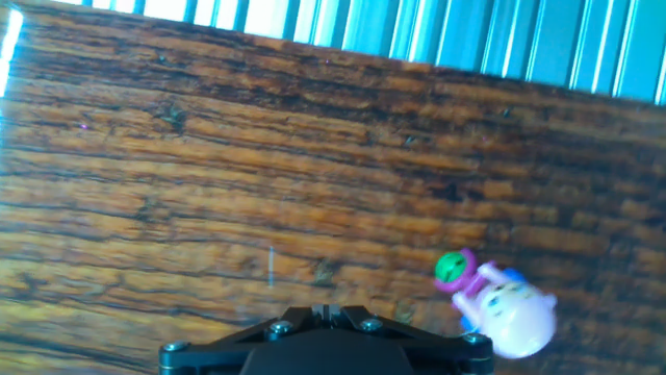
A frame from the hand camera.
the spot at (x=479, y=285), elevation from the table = 4.5 cm
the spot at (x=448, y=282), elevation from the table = 2.3 cm
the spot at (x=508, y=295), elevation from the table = 8.0 cm
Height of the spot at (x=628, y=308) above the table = 0.0 cm
